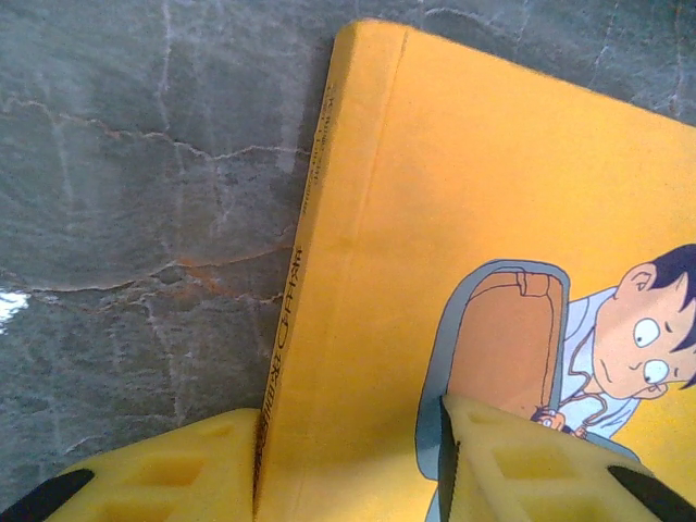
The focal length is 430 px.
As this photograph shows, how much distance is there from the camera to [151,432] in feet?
0.276

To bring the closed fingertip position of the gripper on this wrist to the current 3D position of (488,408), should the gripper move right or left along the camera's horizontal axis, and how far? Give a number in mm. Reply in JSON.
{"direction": "right", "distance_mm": 28}

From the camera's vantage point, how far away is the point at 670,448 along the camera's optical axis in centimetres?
12.2

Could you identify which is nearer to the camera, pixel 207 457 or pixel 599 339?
pixel 207 457

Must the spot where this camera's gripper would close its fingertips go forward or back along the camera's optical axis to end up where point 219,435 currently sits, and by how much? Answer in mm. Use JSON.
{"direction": "back", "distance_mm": 18}

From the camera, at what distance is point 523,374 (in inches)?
3.75

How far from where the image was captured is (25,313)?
0.072m

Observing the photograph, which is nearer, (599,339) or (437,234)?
(437,234)

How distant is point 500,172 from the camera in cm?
7.9

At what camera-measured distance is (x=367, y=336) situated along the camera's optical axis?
3.05 inches

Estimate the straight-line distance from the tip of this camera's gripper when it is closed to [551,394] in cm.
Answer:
4.9

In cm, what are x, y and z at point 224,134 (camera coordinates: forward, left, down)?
(7.3, 2.0, -2.2)

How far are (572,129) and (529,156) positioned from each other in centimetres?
1.1

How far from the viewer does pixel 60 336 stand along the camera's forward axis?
7.4 cm

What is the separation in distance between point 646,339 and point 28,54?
14.0 centimetres

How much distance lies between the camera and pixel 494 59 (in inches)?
2.85

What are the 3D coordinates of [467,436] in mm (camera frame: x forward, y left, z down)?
(73, -21, 30)

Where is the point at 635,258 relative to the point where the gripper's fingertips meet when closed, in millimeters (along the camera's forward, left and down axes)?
(4, -66, -36)

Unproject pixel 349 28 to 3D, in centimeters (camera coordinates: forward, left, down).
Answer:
(6.8, -0.1, -3.7)

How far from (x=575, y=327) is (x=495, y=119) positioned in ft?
0.175

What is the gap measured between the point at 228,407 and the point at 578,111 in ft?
0.296

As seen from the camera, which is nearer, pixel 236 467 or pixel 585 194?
pixel 236 467

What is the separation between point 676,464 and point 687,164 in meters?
0.090

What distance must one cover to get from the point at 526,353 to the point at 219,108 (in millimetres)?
80

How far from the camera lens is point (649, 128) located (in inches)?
3.45
